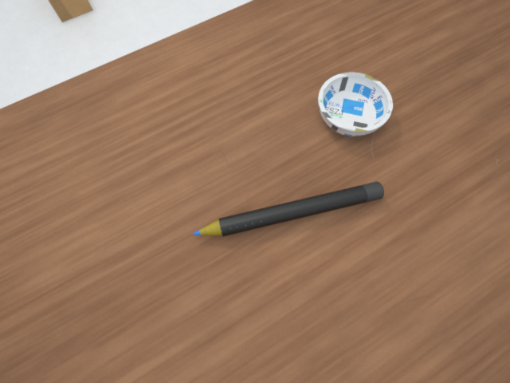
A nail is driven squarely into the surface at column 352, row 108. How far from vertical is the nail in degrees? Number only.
0
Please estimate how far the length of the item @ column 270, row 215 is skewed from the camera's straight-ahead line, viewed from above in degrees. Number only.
79
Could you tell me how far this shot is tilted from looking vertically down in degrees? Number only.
24
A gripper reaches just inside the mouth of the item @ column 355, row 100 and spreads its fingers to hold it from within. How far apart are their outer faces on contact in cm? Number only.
5.6
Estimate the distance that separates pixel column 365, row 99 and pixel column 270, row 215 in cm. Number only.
14.7
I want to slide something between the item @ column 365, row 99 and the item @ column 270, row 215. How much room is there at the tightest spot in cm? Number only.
4.2
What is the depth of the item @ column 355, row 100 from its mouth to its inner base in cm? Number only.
1.5
